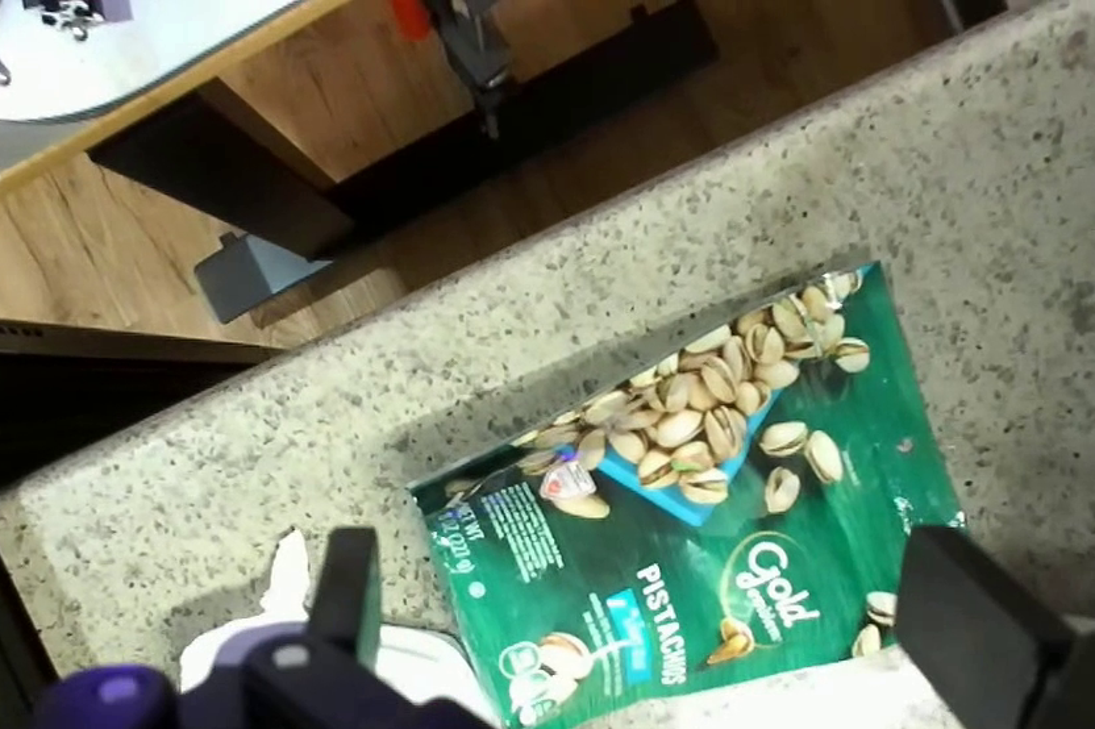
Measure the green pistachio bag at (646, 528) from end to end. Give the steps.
True size ≈ 19.6 cm
Endpoints: (450, 593), (930, 436)
Apparent size = √((930 - 450)² + (593 - 436)²) = 505 px
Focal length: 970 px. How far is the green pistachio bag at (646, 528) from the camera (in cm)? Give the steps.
Depth = focal length × true size / apparent size = 970 × 19.6 / 505 = 37.6 cm
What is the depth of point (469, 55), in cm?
47.2
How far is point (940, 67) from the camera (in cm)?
36.3
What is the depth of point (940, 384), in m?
0.372
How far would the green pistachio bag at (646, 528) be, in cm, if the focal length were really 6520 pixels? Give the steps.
Depth = focal length × true size / apparent size = 6520 × 19.6 / 505 = 253.1 cm
